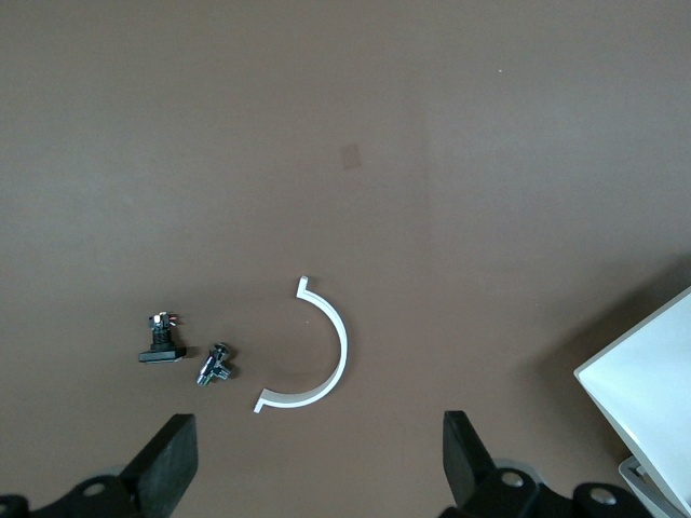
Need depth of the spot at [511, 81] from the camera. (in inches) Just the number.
20.6

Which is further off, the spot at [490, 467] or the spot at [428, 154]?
spot at [428, 154]

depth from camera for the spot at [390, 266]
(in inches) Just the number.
21.8

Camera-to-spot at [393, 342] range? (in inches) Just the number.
22.2

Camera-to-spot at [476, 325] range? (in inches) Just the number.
22.1

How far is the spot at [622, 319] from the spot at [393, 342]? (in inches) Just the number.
12.2

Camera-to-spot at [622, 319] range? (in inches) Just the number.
22.0

